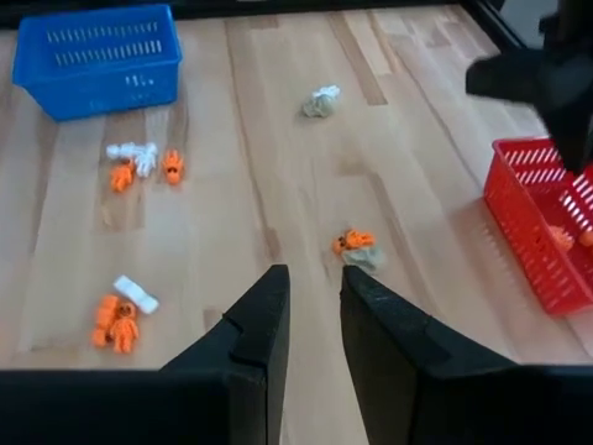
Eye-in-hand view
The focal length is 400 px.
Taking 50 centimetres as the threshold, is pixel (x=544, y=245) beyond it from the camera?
no
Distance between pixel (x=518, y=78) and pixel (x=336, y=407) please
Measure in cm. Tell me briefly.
Around 22.4 centimetres, point to point.
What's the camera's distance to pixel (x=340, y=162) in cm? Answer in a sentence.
The camera is 39.5 centimetres from pixel (x=340, y=162).
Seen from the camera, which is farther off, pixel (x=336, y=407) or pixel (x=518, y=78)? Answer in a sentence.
My answer is pixel (x=336, y=407).
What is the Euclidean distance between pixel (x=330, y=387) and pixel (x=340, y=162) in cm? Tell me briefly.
Roughly 21.0 centimetres.
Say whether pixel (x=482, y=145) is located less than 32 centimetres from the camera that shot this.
no
